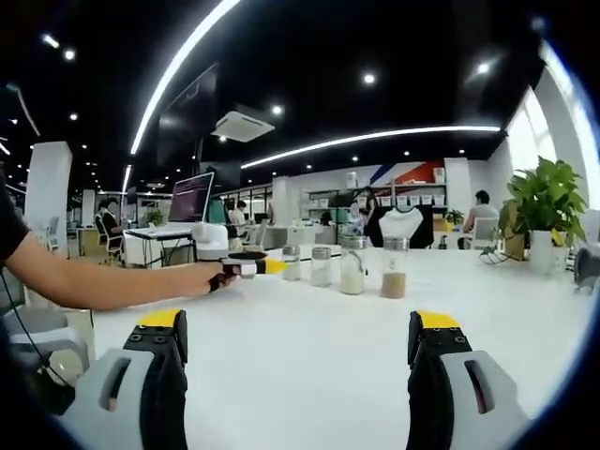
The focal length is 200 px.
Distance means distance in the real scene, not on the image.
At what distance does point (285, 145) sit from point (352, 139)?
173.7 centimetres

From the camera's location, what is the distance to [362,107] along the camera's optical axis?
9.739 ft

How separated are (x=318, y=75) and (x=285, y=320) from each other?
2984mm

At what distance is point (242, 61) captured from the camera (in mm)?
1808

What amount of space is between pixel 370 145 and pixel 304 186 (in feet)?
7.46

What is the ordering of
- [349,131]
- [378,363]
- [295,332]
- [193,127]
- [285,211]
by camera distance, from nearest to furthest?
[378,363]
[295,332]
[193,127]
[349,131]
[285,211]

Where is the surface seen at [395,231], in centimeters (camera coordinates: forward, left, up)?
(111.1, -59.0, -3.8)

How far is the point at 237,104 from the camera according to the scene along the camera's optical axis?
2582 millimetres

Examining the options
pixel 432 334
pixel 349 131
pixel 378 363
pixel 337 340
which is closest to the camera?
pixel 432 334

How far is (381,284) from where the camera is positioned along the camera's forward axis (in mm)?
430

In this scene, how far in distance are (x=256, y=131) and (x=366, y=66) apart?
2193 mm

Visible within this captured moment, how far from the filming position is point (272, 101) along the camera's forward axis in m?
2.84

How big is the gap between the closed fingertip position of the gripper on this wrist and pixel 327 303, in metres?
0.24

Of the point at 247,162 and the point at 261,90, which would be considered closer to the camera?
the point at 261,90

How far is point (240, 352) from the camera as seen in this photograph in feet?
0.63

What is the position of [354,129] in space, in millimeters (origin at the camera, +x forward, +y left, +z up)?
(3836, -1223, 2067)

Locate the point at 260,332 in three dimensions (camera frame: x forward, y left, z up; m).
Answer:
(0.243, 0.053, -0.150)

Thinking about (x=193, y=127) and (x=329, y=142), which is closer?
(x=193, y=127)

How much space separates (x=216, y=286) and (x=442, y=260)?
77.9cm

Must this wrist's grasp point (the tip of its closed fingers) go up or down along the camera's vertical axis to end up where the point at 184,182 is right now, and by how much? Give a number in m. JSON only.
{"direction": "up", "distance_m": 0.271}

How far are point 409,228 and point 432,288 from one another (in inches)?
30.30

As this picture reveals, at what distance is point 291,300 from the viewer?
1.195 ft

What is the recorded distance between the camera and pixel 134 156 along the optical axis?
360.2 centimetres

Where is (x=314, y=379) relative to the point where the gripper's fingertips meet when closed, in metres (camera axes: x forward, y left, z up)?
(0.022, -0.004, -0.096)

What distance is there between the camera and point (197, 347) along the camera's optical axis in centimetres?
18.6

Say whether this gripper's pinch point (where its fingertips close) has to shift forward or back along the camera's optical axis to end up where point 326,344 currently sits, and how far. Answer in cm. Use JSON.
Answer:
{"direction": "forward", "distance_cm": 8.6}

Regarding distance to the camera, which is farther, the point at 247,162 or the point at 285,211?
the point at 285,211
